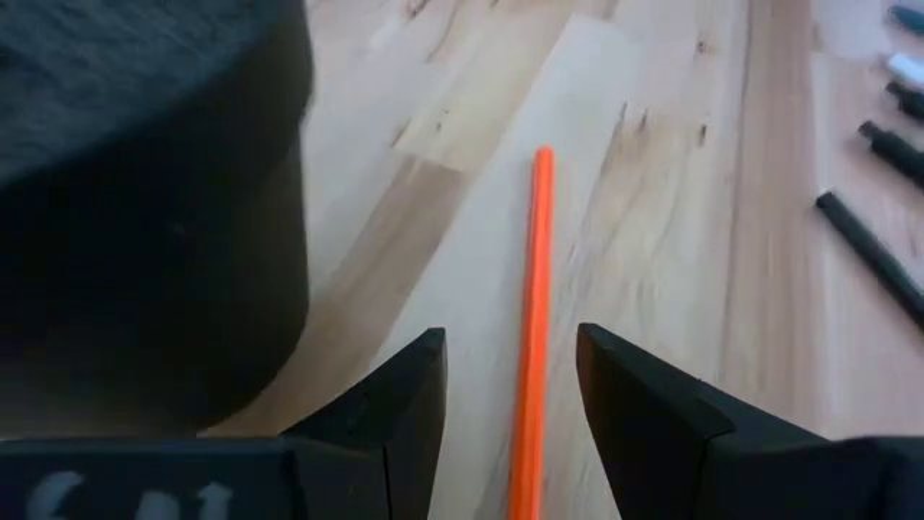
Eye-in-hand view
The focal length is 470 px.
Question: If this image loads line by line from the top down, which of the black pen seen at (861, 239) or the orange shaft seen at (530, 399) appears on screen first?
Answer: the black pen

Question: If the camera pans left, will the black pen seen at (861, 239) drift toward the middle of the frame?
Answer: no

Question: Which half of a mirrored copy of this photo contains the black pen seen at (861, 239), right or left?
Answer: left

